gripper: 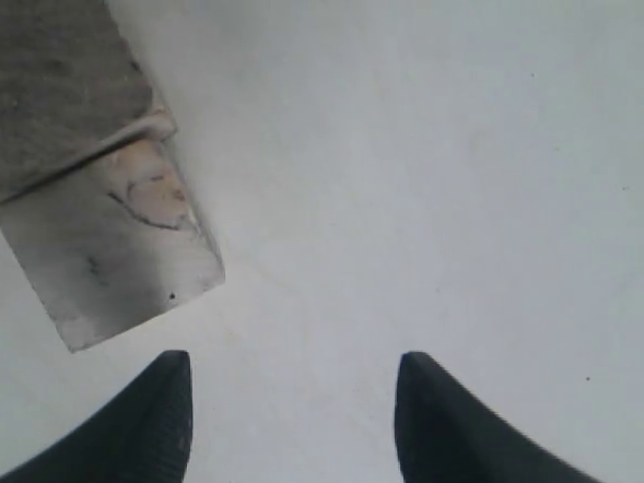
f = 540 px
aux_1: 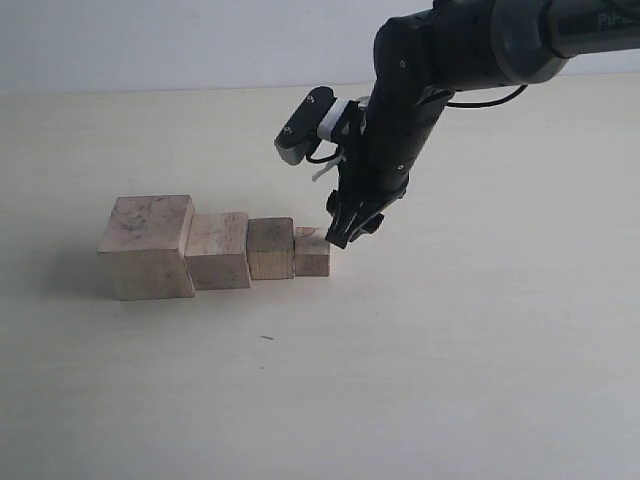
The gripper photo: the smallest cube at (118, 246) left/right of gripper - left
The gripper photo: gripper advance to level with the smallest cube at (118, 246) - 14 millimeters
